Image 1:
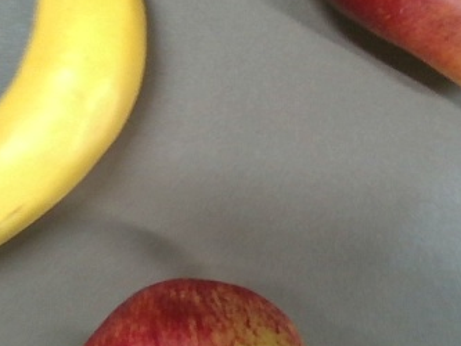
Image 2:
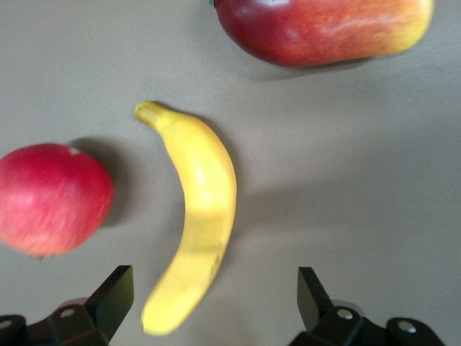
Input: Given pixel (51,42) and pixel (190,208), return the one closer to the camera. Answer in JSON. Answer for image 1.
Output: {"value": "pixel (51,42)"}
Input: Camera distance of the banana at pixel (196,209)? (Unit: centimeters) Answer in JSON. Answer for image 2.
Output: {"value_cm": 19.5}
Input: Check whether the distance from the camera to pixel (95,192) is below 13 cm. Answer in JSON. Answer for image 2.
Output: {"value": false}
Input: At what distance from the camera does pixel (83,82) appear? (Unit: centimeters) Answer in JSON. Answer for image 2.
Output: {"value_cm": 21.7}
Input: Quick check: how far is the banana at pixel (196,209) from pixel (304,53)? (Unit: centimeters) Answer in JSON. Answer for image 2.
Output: {"value_cm": 12.0}
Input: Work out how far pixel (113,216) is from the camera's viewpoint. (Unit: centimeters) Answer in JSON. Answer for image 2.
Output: {"value_cm": 24.2}
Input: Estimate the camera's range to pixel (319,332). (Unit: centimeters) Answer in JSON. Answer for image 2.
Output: {"value_cm": 9.0}
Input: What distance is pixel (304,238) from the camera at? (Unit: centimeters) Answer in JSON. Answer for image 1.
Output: {"value_cm": 21.6}
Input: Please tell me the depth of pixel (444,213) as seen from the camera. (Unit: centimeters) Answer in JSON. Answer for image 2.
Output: {"value_cm": 21.3}
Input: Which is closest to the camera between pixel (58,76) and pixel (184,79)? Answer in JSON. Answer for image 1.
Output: {"value": "pixel (58,76)"}
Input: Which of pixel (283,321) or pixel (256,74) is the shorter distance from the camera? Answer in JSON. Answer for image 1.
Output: {"value": "pixel (283,321)"}
